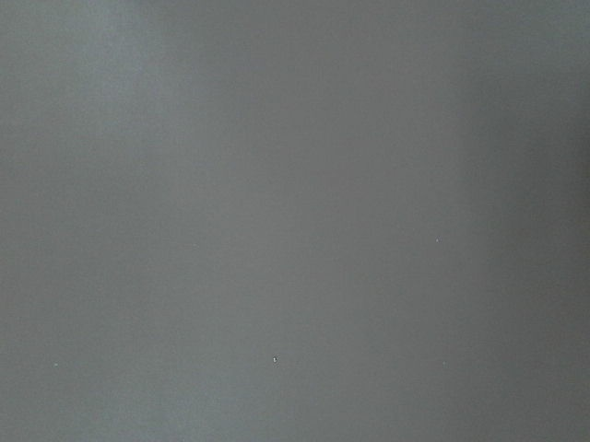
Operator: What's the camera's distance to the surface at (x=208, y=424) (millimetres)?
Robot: Approximately 366 mm.
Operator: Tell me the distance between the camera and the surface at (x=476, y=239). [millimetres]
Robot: 343 mm.
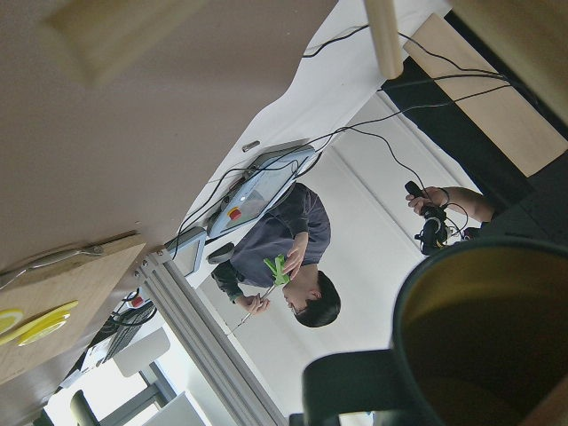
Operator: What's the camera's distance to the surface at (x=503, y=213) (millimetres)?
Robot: Approximately 923 mm.
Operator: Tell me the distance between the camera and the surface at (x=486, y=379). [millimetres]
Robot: 170 mm.
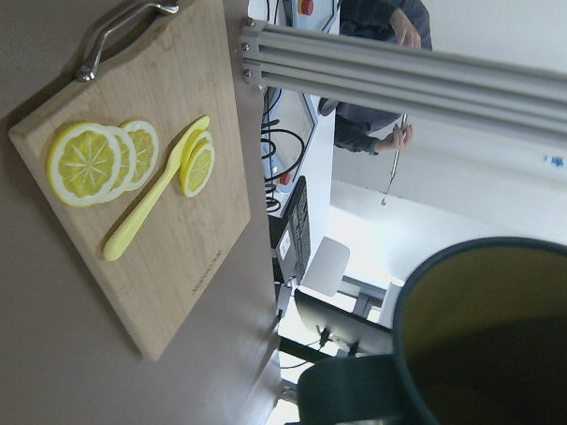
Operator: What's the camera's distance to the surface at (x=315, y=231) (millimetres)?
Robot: Approximately 1646 mm.
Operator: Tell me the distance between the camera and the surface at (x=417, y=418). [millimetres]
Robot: 109 mm.
